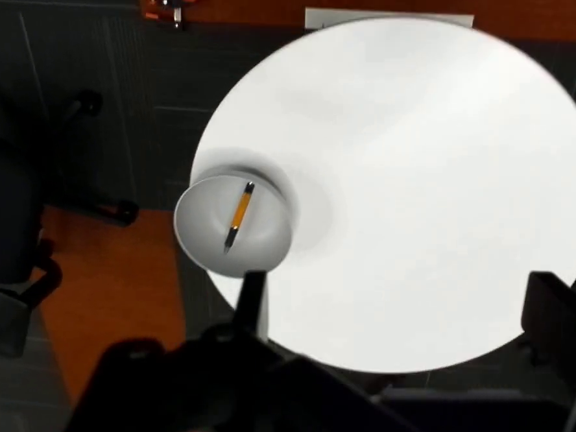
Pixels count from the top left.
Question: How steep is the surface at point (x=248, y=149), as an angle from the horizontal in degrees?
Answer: 0

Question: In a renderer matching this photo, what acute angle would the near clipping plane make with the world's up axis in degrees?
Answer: 60

